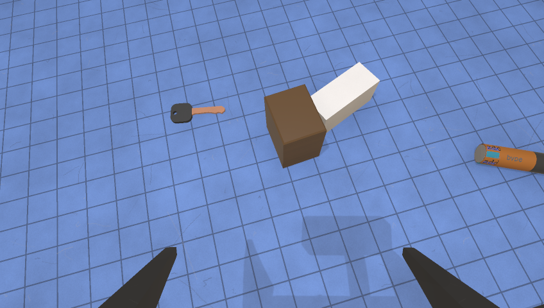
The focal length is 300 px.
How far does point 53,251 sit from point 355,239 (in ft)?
0.843

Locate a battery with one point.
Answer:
(510, 158)

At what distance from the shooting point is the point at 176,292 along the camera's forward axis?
0.801 feet

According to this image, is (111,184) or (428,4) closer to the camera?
(111,184)

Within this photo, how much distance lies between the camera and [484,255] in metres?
0.248

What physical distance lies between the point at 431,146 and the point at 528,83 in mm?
132

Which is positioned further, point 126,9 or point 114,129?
point 126,9

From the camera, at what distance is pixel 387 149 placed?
28.6 cm

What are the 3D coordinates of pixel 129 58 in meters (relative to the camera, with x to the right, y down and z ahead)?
(-0.158, -0.105, 0.335)

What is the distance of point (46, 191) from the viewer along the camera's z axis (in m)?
0.279

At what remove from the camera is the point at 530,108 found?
298 mm

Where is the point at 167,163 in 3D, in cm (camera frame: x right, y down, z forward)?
(-9.9, 0.9, 28.7)

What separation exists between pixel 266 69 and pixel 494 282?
0.278m

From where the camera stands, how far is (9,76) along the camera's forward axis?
0.330 meters

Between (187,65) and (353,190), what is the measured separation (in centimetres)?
21.7

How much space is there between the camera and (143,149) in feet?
0.961

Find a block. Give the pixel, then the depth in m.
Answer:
(294, 125), 0.236 m

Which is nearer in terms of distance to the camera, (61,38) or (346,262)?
(346,262)

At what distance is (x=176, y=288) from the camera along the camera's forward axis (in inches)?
9.65

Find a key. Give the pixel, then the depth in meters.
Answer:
(188, 111), 0.304 meters
